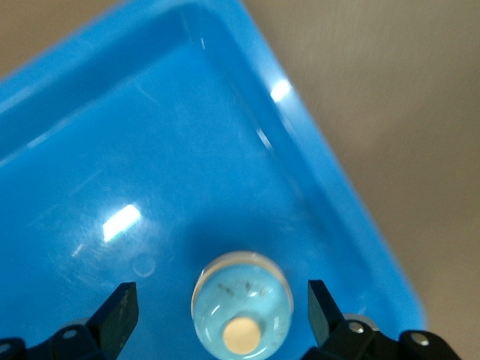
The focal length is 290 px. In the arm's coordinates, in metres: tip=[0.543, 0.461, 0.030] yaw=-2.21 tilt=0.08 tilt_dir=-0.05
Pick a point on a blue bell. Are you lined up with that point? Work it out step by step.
Blue bell: at (241, 304)
Where the gripper would land: (222, 286)
Offset right in the picture ~ 0.012 m
Offset up in the picture ~ -0.007 m
Picture right, in the arm's axes = (cos(yaw), sin(yaw)) = (cos(-2.21), sin(-2.21)) = (-0.597, -0.803)
Picture up, in the arm's axes = (-sin(yaw), cos(yaw)) = (0.803, -0.597)
Move = offset right * picture right + offset up * picture up = 0.012 * (-0.597, -0.803) + (-0.007) * (0.803, -0.597) = (-0.013, -0.005) m
Target = tip + move = (0.543, 0.461) + (-0.013, -0.005) = (0.530, 0.456) m
Distance to move = sqrt((-0.013)**2 + (-0.005)**2) = 0.014 m
Lined up (within 0.02 m)? 0.014 < 0.02, so yes
